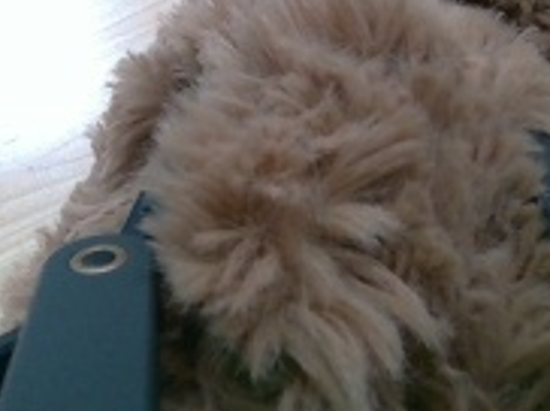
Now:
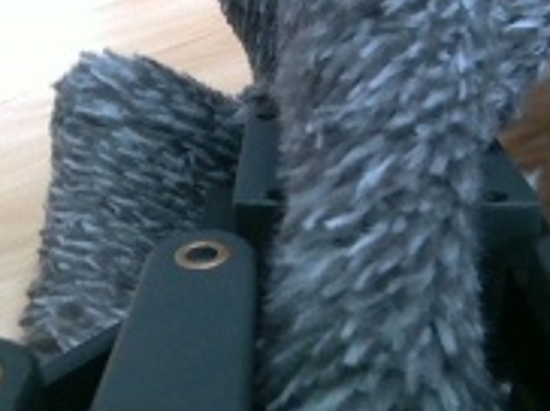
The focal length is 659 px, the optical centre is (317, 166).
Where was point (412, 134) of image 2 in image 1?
moved
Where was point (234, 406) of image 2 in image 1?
on the gripper
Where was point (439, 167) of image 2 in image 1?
moved
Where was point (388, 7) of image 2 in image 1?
moved
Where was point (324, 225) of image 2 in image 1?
moved
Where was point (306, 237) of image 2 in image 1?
moved
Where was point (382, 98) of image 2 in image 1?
moved
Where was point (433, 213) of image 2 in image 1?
moved
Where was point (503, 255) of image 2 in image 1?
on the gripper
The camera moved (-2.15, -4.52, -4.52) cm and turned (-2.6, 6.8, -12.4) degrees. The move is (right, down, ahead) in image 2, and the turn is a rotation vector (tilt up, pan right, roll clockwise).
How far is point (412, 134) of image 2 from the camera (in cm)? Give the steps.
Match in image 1: it moved, so can't triangulate
Depth ≈ 7.5 cm
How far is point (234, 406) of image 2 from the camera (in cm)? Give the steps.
Match in image 1: it moves with the camera, so can't triangulate
Depth ≈ 5.5 cm
